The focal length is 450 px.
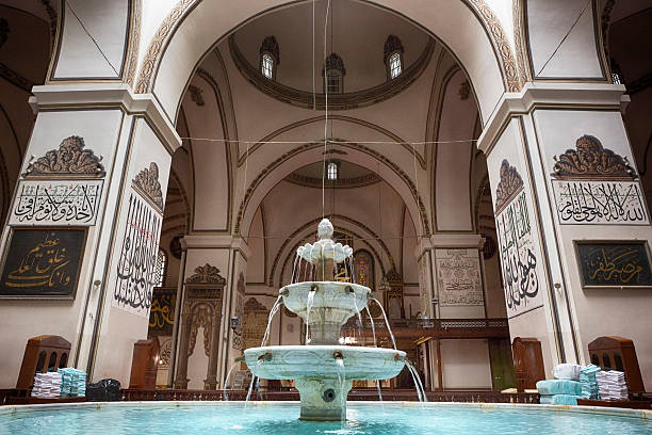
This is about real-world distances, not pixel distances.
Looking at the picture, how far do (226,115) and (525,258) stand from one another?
7.69 meters

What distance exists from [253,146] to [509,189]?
23.0 ft

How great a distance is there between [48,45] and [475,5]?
29.0 feet

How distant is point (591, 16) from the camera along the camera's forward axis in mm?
6246

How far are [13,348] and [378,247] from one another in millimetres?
13409

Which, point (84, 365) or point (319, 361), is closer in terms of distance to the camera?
point (319, 361)

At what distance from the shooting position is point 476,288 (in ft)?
33.8

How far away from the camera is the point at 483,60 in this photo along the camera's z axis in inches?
271

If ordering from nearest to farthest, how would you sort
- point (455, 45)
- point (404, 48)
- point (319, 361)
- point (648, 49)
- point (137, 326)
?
point (319, 361)
point (137, 326)
point (455, 45)
point (648, 49)
point (404, 48)

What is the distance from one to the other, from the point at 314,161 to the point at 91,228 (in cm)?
794

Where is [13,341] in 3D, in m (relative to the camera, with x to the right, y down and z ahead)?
(-3.47, 1.38, 4.96)

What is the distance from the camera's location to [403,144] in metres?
11.6

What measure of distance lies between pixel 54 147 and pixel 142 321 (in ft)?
8.36

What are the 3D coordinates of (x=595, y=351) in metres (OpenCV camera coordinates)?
(2.81, 1.40, 4.67)

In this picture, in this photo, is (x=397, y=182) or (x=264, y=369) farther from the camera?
(x=397, y=182)

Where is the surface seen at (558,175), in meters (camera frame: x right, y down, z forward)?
(2.88, -0.52, 5.53)

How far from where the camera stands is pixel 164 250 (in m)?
16.9

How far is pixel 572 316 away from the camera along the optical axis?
4910 mm

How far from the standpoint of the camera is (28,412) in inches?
124

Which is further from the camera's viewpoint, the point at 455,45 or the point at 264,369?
the point at 455,45

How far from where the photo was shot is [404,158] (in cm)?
1169

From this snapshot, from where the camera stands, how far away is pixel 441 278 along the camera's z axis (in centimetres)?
1042

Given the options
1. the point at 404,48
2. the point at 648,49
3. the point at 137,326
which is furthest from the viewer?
the point at 404,48
